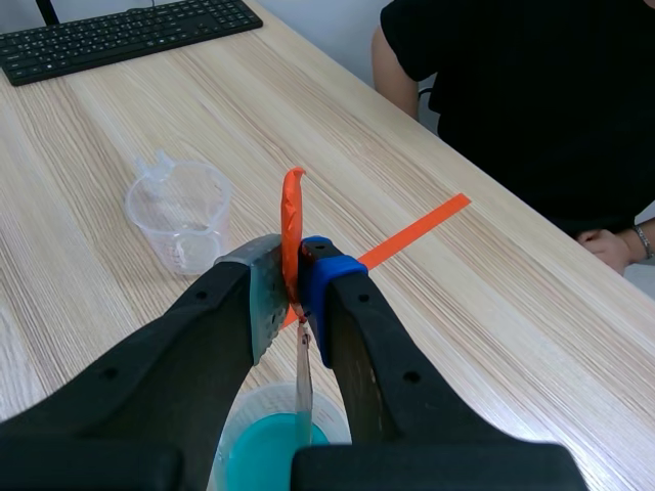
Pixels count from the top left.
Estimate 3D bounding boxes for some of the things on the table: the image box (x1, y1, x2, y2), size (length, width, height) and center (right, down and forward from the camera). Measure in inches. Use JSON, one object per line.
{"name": "clear plastic measuring cup", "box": [126, 150, 231, 274], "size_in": [4.2, 3.6, 3.5], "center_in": [-5.6, -1.1, 16.0]}

